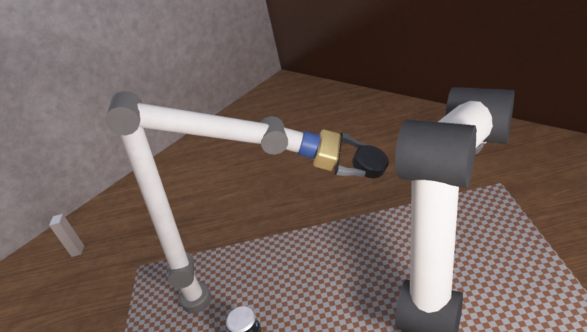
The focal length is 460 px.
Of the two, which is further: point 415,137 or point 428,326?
point 428,326

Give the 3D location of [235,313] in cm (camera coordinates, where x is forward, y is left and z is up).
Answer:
(113.6, 14.4, -36.3)

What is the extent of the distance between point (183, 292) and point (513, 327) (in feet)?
2.770

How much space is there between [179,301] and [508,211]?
3.289ft

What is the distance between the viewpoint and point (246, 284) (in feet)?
4.406

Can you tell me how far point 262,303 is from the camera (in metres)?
1.280

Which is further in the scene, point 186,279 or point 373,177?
point 186,279

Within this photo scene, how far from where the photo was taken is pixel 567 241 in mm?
2376

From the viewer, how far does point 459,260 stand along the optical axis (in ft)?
4.154

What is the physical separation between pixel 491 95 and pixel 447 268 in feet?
1.129

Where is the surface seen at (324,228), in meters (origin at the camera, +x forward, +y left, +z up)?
(1.461, -0.100, -0.198)

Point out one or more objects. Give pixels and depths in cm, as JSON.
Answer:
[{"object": "can", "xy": [370, 161], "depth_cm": 111.6}]

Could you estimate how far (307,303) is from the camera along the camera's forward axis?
125.0cm

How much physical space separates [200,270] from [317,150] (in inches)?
23.17

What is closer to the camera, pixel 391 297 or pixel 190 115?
pixel 190 115

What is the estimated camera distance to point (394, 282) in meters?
1.251

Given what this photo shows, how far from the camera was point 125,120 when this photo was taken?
93.1 cm

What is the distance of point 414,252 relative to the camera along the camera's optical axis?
35.06 inches
